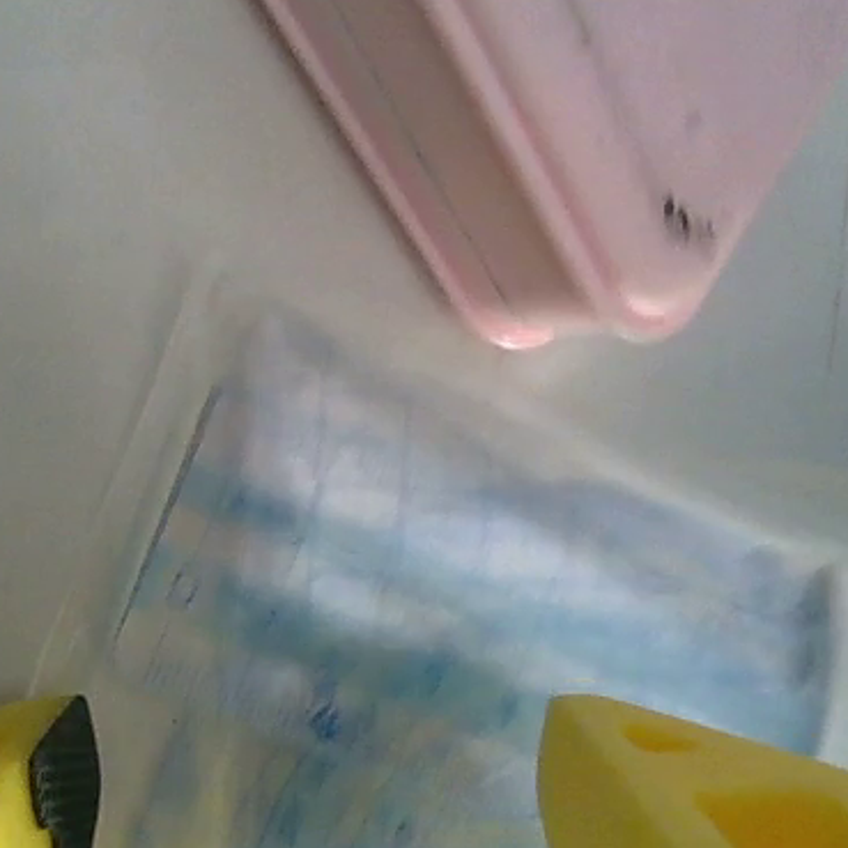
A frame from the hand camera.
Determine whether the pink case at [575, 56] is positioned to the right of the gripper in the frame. yes
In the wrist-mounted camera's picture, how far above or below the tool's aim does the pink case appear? up 6.4 cm
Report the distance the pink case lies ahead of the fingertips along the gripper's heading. 3.6 cm
